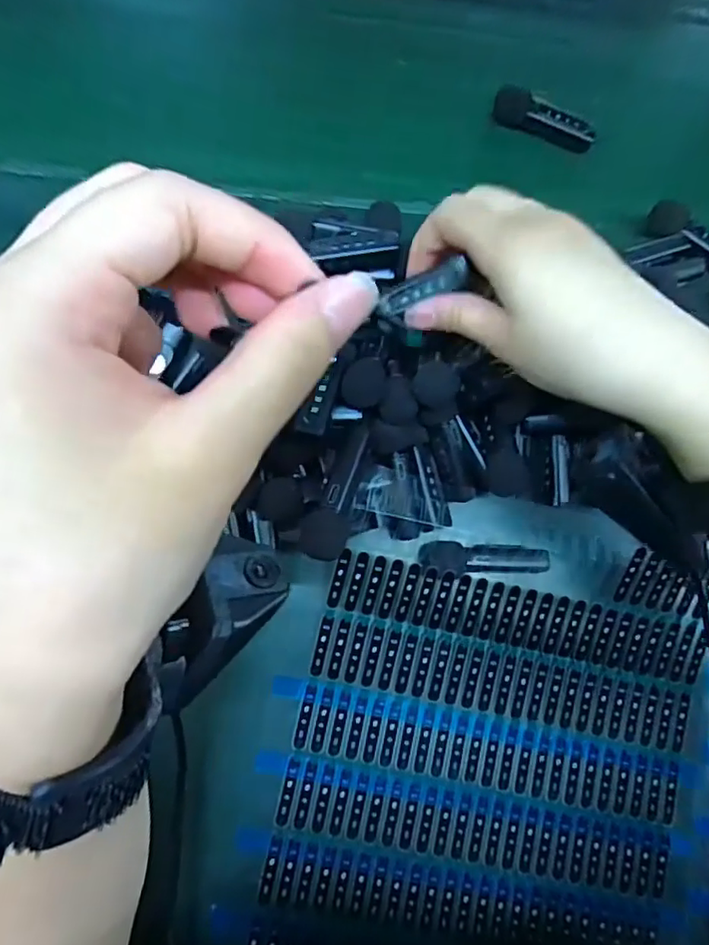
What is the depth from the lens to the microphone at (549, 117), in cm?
36.6
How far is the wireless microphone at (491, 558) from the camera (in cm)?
30.6
